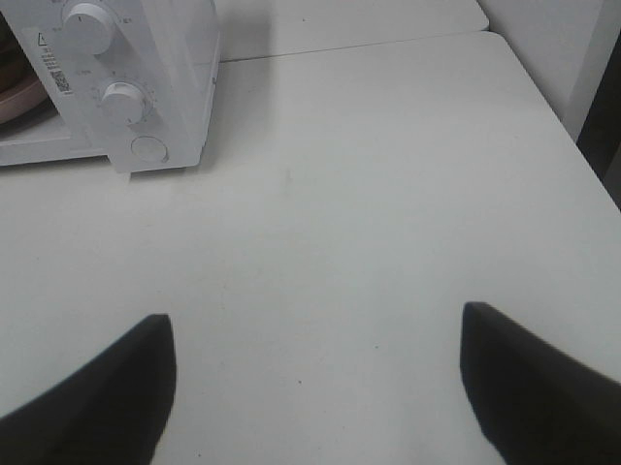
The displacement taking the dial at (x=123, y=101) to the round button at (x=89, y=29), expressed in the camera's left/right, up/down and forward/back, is 0.3 inches left, 1.8 inches up and 2.0 inches back.
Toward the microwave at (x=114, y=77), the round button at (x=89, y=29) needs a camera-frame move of 0.0 inches right, 1.0 inches down and 1.9 inches forward.
